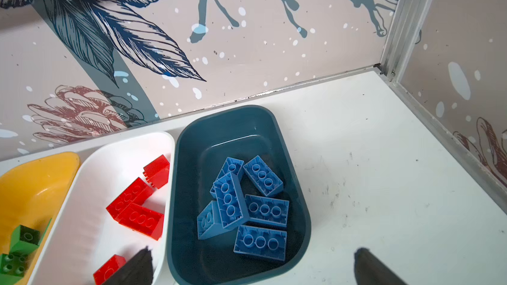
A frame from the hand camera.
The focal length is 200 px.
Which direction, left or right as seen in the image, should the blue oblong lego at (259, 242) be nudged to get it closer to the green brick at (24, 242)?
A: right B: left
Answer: B: left
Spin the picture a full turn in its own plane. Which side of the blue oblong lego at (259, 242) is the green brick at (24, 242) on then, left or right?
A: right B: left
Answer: B: left
